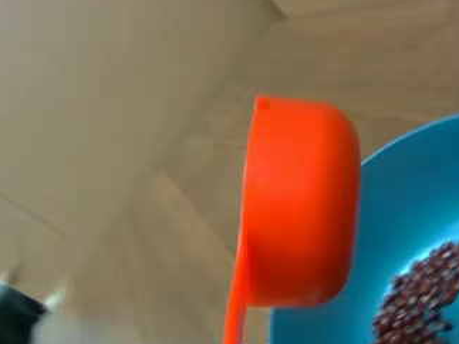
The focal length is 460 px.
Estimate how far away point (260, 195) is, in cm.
11.2
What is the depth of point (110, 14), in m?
0.826
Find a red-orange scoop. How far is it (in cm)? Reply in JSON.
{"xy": [301, 167], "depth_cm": 11.2}
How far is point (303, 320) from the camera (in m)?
0.257
